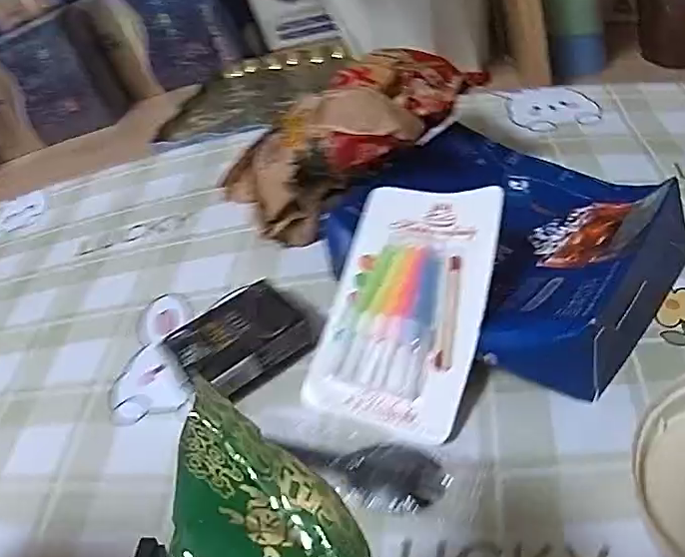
I want the one farther from the camera, point (98, 207) or point (244, 67). Reply in plain English.
I'd go with point (244, 67).
Tell me the distance from the viewpoint to point (72, 437). Measure in m. Reply in plain English.
Looks like 0.281 metres.
From where this photo was taken, how far away is point (421, 218) (m)? Reply in plain English.
Around 0.282 metres.
What's the distance from my viewpoint to point (458, 235) (m)? Reply in plain English.
Maybe 0.267 metres.
Can you tell how far point (70, 188) is from the camera (m)? Reply in plain English.
It's about 0.526 metres away.
distance camera point (96, 498)
Measure in m. Reply in plain English.
I'd say 0.247 metres.
What is the distance between point (244, 67) and point (96, 498), measured point to point (m)? Reply in plain English.
Looks like 0.610 metres.
